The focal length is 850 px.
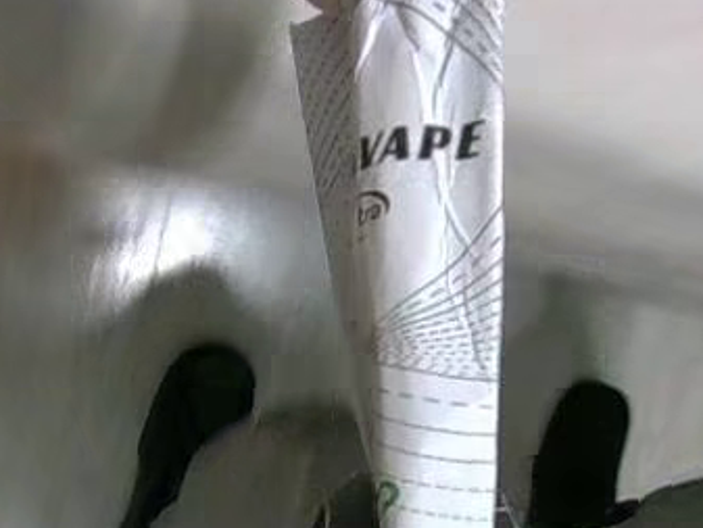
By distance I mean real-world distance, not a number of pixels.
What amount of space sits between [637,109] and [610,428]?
51.1cm

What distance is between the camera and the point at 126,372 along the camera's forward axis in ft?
1.91

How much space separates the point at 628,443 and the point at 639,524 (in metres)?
0.18

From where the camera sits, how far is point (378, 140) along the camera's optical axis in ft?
0.23

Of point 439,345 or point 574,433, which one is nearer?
point 439,345

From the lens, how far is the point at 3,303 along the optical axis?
1.820ft

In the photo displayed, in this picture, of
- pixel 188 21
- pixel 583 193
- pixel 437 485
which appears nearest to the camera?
pixel 437 485

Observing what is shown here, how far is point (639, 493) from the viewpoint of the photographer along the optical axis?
0.70m

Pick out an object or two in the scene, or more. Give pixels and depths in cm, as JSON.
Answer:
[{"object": "white wrapper", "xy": [426, 272], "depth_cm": 6.9}]

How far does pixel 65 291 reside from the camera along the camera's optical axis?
564 mm

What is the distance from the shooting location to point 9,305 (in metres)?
0.56

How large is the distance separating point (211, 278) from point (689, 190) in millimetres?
410

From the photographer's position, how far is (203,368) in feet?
1.88

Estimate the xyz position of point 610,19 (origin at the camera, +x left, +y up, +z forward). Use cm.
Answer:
(-5.7, 5.3, 19.4)

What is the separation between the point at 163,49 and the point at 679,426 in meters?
0.63

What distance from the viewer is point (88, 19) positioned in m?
0.20

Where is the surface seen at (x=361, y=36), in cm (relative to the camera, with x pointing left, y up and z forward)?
(-0.1, 1.9, 7.4)

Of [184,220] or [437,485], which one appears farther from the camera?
[184,220]
